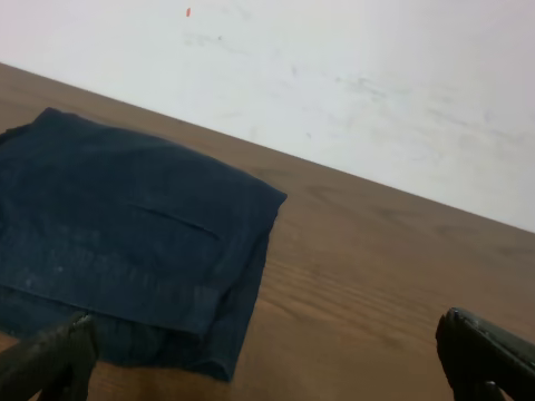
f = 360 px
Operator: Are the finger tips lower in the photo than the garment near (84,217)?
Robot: Yes.
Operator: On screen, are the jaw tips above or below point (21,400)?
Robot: In the photo, the jaw tips are above point (21,400).
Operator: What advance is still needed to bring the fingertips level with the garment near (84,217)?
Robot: 176 millimetres forward.
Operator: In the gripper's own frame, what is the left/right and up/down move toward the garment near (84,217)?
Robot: Aligning the claw with the garment near (84,217) in the gripper frame takes 144 millimetres to the left and 63 millimetres down.
